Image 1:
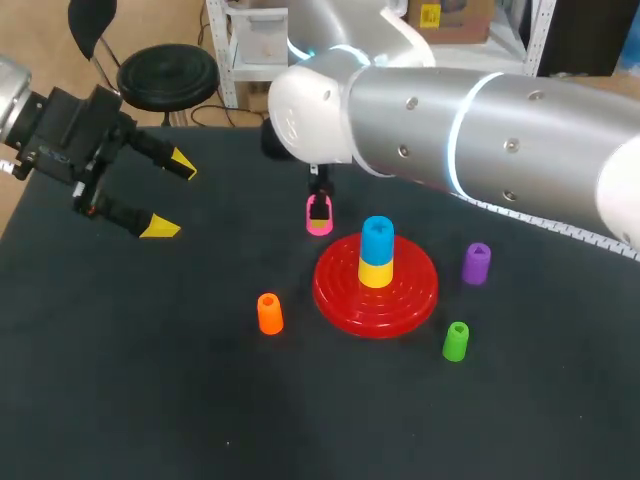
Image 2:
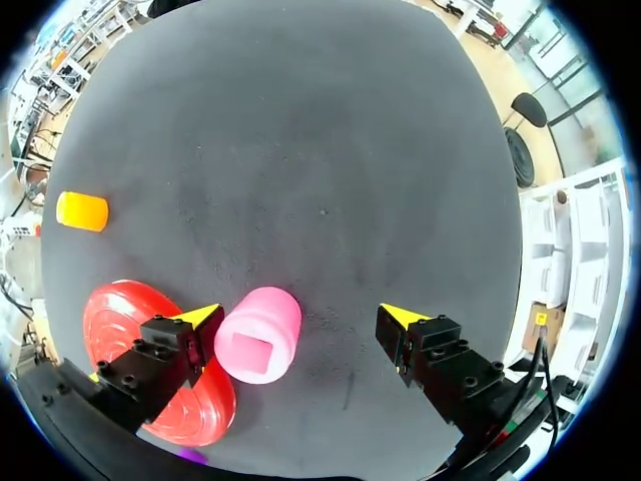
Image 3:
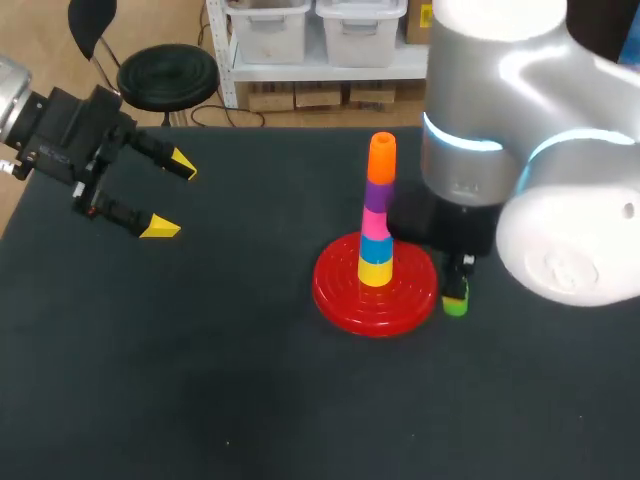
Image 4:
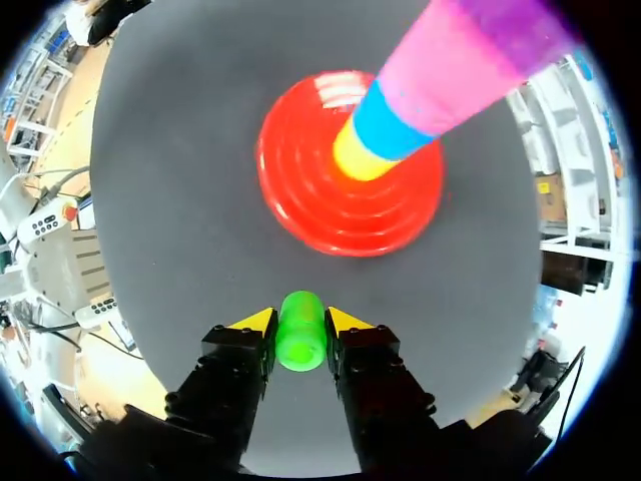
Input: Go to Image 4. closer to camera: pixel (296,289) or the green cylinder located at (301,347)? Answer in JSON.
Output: {"estimate": "green cylinder located at (301,347)"}
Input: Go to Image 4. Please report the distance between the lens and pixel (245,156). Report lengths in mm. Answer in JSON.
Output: {"estimate_mm": 174}
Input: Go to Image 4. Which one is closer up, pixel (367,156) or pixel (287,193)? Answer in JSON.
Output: {"estimate": "pixel (367,156)"}
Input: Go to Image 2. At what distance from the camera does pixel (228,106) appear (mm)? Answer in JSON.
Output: {"estimate_mm": 138}
